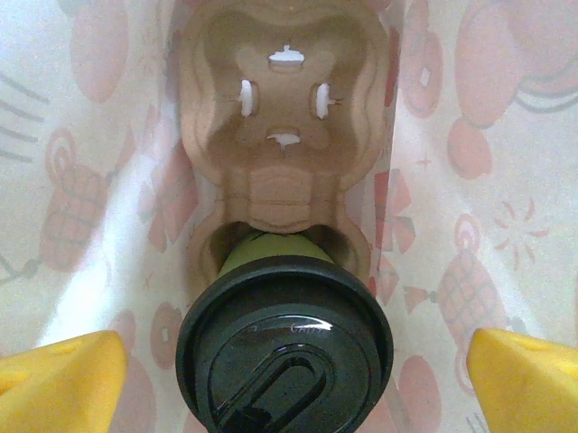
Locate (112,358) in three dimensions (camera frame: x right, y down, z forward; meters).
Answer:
(-0.045, 0.036, 0.089)

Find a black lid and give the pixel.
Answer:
[284,347]

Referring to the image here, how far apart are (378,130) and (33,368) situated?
0.551 ft

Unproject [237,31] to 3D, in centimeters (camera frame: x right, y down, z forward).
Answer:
(-2.6, -9.4, 17.8)

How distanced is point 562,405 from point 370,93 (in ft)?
0.508

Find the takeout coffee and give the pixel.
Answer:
[271, 253]

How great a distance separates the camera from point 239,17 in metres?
0.174

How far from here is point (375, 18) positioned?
170 millimetres

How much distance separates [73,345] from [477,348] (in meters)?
0.099

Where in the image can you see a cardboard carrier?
(284,116)

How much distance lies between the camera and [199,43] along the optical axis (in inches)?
6.94

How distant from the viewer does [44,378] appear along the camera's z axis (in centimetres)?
6.7

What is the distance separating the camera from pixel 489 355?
0.276 ft

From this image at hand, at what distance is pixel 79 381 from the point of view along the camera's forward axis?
3.00 inches

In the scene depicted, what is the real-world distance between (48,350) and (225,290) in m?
0.055

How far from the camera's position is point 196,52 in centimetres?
17.7

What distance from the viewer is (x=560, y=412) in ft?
0.207
